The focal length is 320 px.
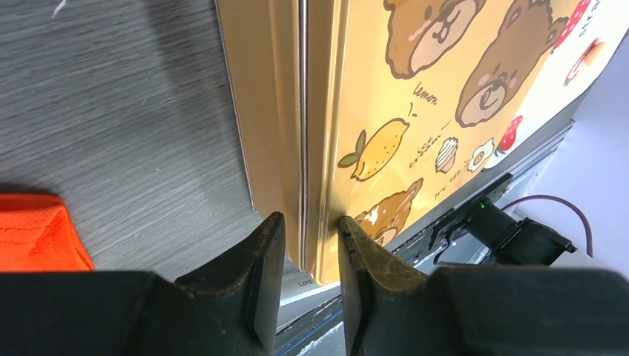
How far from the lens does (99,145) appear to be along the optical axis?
132 mm

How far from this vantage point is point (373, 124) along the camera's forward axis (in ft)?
0.391

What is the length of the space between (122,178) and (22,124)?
0.138ft

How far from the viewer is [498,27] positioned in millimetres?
140

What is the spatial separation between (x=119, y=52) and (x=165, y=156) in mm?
51

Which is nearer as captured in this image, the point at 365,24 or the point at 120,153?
the point at 365,24

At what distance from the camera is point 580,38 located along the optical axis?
0.368 metres

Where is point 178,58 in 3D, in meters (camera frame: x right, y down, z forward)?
(-0.055, -0.050, 0.129)

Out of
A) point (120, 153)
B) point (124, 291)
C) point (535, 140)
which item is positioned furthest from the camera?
point (535, 140)

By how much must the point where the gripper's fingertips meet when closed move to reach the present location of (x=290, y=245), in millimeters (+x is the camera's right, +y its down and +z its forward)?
(-10, 15, 12)

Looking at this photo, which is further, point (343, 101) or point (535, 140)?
point (535, 140)

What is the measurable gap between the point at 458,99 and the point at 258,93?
9.7cm

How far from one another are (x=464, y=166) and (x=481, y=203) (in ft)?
1.166

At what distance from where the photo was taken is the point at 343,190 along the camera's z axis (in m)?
0.131

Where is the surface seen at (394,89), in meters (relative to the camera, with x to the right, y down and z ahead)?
(0.029, -0.033, 0.115)

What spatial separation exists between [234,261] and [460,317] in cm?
6.8

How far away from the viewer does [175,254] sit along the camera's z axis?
19.7 centimetres

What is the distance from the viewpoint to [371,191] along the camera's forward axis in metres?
0.150

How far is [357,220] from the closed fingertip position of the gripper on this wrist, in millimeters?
25

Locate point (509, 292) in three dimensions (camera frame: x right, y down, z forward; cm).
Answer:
(2.0, 1.2, 3.3)

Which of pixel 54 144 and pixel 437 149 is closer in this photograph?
pixel 54 144

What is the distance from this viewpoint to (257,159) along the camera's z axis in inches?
6.23

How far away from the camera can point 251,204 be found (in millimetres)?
211

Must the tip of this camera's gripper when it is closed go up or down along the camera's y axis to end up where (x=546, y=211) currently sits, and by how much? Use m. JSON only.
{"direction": "down", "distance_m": 0.055}

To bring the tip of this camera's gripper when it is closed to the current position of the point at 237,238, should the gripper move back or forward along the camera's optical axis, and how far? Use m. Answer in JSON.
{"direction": "forward", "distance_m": 0.075}

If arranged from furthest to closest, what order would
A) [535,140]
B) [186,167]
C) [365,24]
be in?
[535,140], [186,167], [365,24]

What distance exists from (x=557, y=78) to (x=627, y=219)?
1.489 ft
